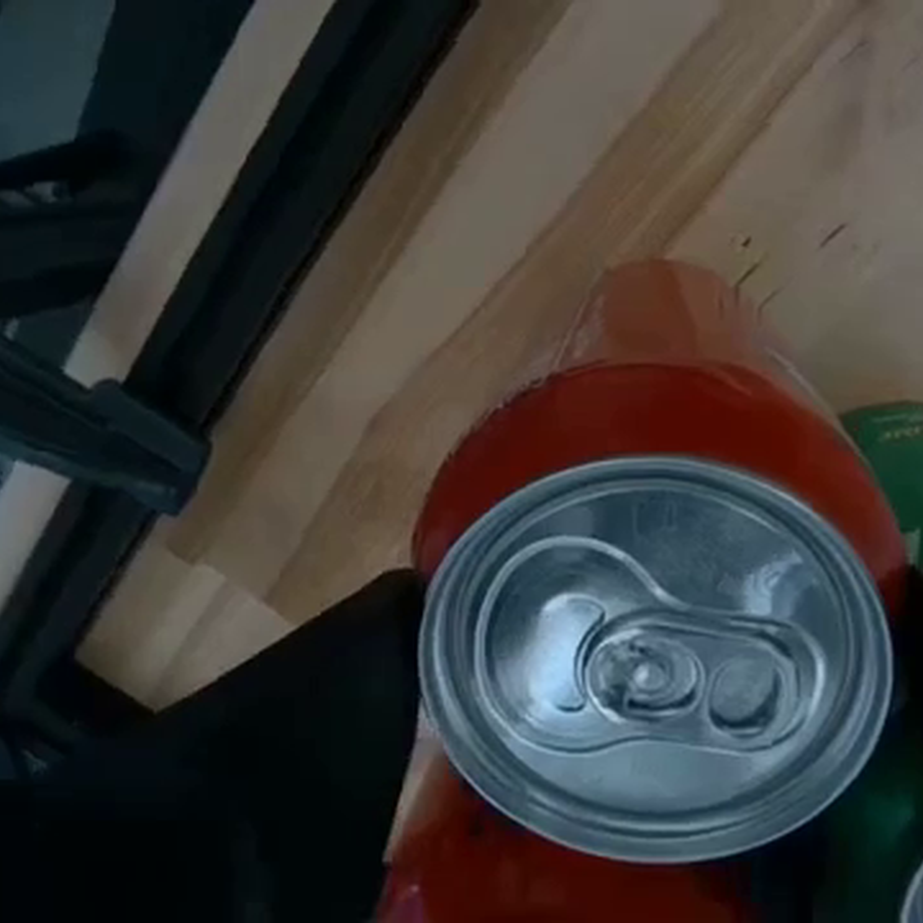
If this image loads line by line from the top down, which of the red can at (673, 383) or the silver can at (655, 644) appears on screen first?
Answer:
the red can
If a marble started at the silver can at (655, 644) and rolled straight toward the left edge of the photo, would it cross the photo's centre line?
Answer:
yes
